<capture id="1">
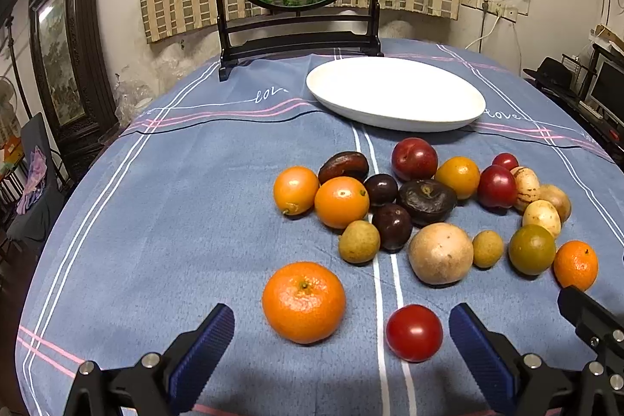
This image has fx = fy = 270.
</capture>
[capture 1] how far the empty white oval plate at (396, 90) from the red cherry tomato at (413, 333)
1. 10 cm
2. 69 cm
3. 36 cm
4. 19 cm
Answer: 3
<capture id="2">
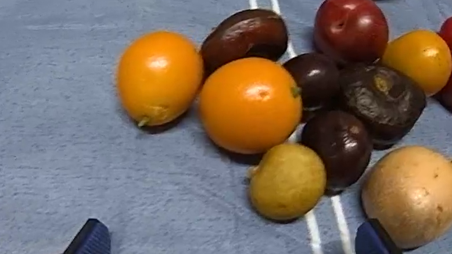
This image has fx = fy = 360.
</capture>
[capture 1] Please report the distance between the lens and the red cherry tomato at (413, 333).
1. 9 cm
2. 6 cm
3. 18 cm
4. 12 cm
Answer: 4
